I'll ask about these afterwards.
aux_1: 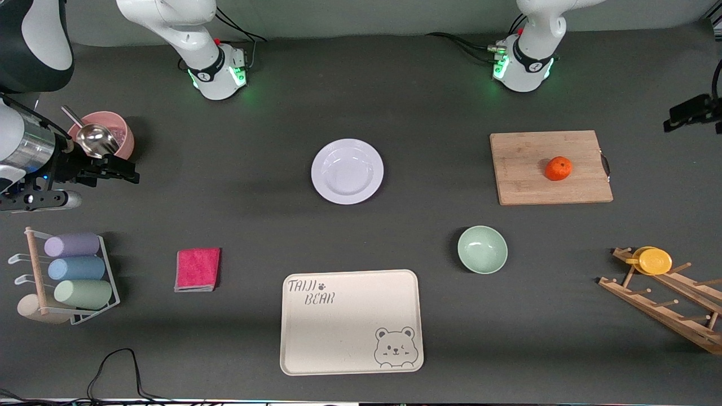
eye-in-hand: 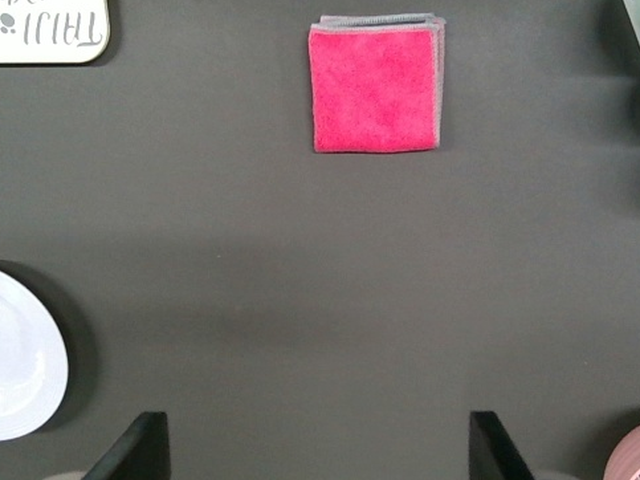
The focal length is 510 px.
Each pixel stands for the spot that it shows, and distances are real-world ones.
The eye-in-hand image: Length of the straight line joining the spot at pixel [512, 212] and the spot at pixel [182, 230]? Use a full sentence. Between the spot at pixel [512, 212] and the spot at pixel [182, 230], the distance is 13.5 in.
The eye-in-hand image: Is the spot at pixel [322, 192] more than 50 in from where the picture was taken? no
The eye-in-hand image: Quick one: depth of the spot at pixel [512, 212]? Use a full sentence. The spot at pixel [512, 212] lies at roughly 20.0 in from the camera.
